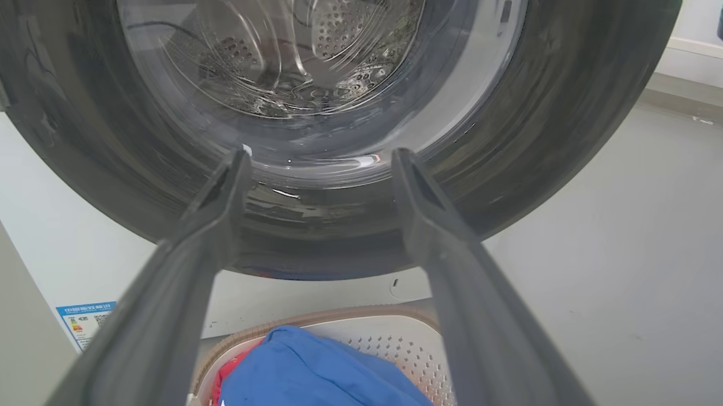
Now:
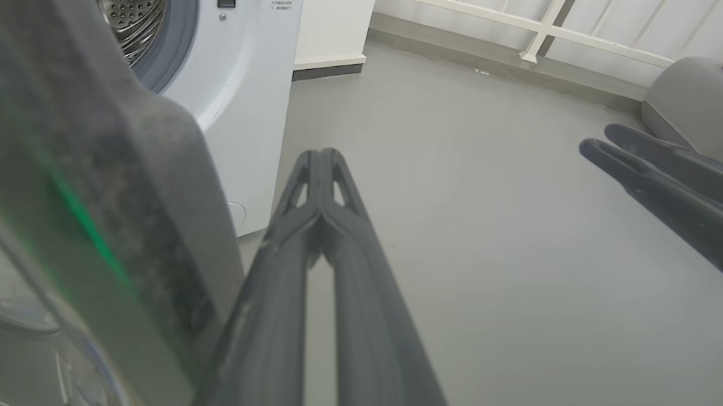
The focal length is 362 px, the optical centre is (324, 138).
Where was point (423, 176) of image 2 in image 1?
[660, 249]
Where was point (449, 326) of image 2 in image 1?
out of view
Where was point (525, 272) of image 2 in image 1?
out of view
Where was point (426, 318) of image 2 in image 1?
out of view
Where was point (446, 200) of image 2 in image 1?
[699, 285]
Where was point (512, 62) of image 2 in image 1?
out of view
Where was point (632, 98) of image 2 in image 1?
out of view
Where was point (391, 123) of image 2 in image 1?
[599, 176]
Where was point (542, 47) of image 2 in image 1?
out of view
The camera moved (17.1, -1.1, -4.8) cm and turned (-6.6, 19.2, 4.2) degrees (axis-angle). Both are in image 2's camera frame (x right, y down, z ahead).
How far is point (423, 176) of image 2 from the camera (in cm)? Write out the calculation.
Match in image 1: (660, 249)
Lens distortion: too large to triangulate
Depth by eye ≈ 101.6 cm
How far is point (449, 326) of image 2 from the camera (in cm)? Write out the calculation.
Match in image 1: out of view, so can't triangulate
Depth by eye ≈ 67.1 cm
